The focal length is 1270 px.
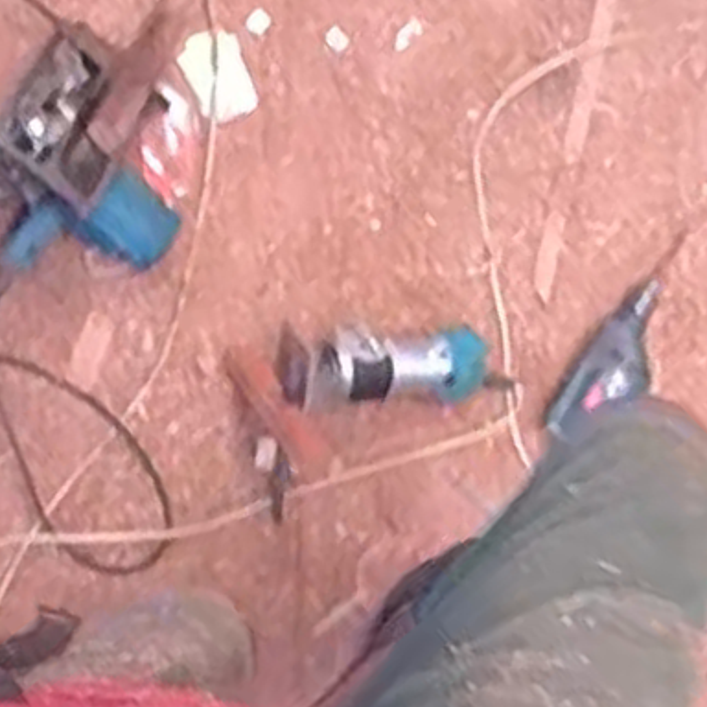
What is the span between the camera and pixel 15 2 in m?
1.560

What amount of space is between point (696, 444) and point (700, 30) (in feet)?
3.501

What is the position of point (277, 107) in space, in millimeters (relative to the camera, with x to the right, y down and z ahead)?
(-96, -308, 1608)

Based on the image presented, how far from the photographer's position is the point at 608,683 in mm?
572

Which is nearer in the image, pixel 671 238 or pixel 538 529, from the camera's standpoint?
pixel 538 529

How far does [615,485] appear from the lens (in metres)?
0.668

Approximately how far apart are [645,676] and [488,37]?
46.33 inches

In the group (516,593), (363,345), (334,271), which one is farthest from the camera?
(334,271)

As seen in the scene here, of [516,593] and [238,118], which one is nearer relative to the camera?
[516,593]

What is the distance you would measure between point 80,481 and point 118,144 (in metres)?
0.384

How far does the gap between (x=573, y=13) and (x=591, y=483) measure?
109.1cm

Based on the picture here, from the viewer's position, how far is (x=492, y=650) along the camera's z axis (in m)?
0.593

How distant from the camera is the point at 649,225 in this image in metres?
1.568

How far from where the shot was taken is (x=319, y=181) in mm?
1584

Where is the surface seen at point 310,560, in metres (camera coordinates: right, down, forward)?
(-0.050, 0.239, 1.458)

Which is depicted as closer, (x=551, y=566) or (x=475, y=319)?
(x=551, y=566)

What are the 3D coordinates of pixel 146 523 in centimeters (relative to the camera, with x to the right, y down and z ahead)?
(-23.7, 19.5, 144.3)

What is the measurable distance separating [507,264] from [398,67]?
0.290m

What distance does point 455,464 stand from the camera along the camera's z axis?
4.878 feet

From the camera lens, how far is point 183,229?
1.535m

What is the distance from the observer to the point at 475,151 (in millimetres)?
1580

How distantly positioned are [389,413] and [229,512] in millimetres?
221

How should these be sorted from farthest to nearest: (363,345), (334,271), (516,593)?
1. (334,271)
2. (363,345)
3. (516,593)
